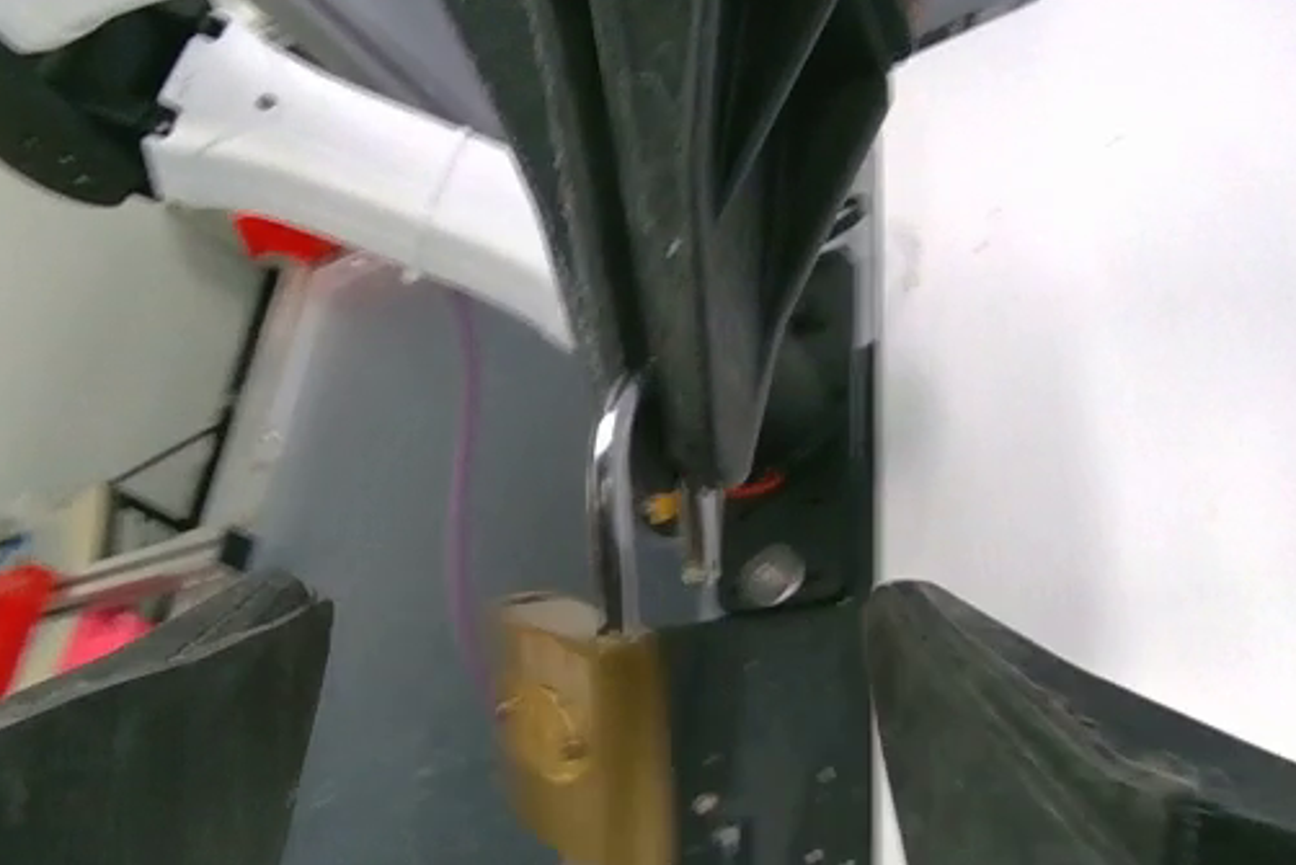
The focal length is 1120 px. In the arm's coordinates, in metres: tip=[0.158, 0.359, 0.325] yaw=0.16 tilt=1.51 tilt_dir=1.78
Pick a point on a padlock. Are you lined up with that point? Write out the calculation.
Padlock: pixel (584, 726)
Where the gripper would land if it went straight down: (640, 618)
Offset right in the picture ≈ -0.010 m
Offset up in the picture ≈ -0.014 m
Picture right, in the arm's axes = (cos(yaw), sin(yaw)) = (cos(0.16), sin(0.16)) = (0.987, 0.159)
Picture up, in the arm's axes = (-sin(yaw), cos(yaw)) = (-0.159, 0.987)
Move = offset right × picture right + offset up × picture up = -0.010 × (0.987, 0.159) + (-0.014) × (-0.159, 0.987) = (-0.008, -0.015) m
Target = tip + move = (0.158, 0.359) + (-0.008, -0.015) = (0.150, 0.344) m
Distance to move = √((-0.008)² + (-0.015)²) = 0.017 m
Lined up (within 0.02 m)? 0.017 < 0.02, so yes
